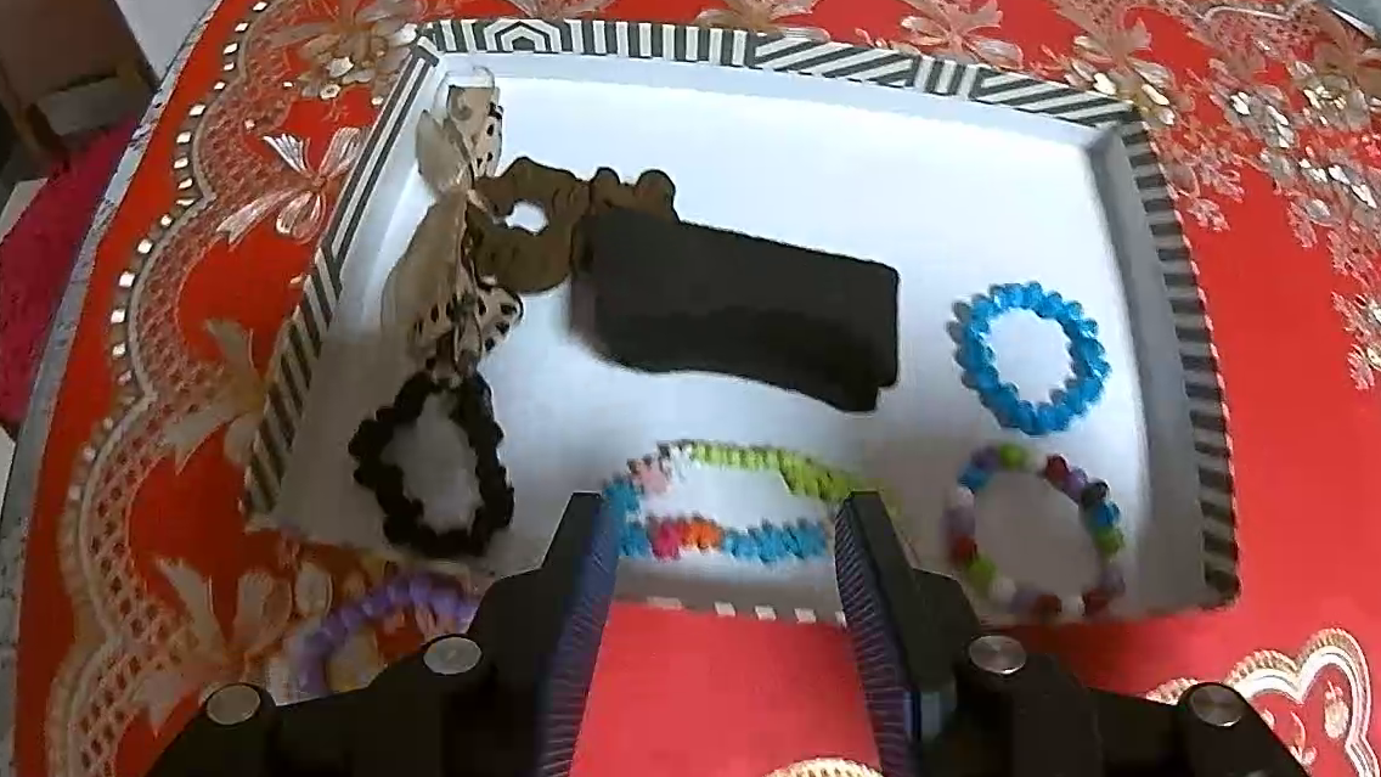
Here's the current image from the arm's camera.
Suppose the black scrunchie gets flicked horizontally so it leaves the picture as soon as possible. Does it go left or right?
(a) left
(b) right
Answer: a
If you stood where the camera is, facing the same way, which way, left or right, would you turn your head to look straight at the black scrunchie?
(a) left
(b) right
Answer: a
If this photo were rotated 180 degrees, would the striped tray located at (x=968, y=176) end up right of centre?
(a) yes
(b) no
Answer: b
